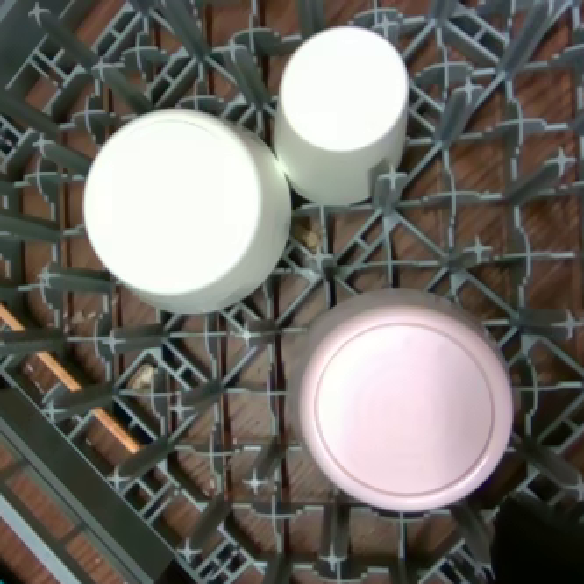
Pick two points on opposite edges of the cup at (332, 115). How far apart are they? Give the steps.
Actual size ≈ 5.9 cm
Opposite edges: (276, 110), (406, 122)
Apparent size = √((406 - 276)² + (122 - 110)²) = 131 px
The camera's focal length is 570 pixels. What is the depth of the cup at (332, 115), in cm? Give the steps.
Depth = focal length × actual size / apparent size = 570 × 5.9 / 131 = 25.7 cm
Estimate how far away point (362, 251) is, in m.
0.356
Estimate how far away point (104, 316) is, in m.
0.394
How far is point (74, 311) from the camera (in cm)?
40.5
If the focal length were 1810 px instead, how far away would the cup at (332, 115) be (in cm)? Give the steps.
Depth = focal length × actual size / apparent size = 1810 × 5.9 / 131 = 81.5 cm
